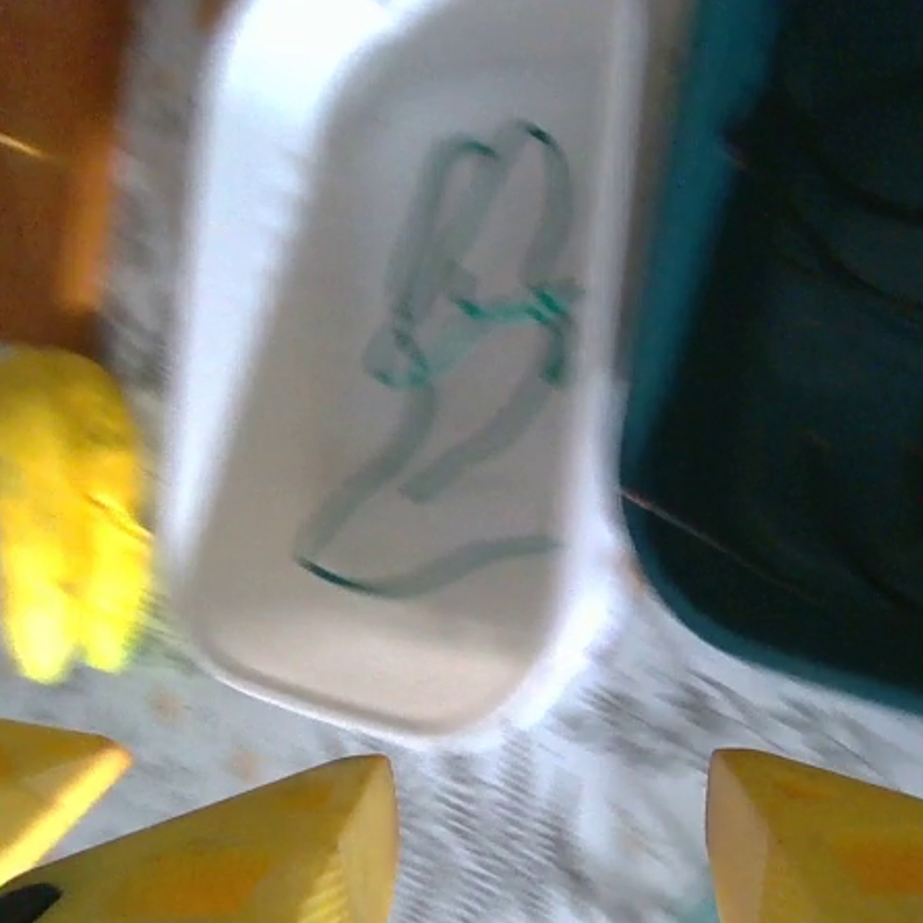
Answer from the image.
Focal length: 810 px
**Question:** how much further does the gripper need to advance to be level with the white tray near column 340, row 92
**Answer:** Around 27.9 cm.

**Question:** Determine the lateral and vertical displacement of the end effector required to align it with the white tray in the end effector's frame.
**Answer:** Left: 7.8 cm, then up: 7.8 cm.

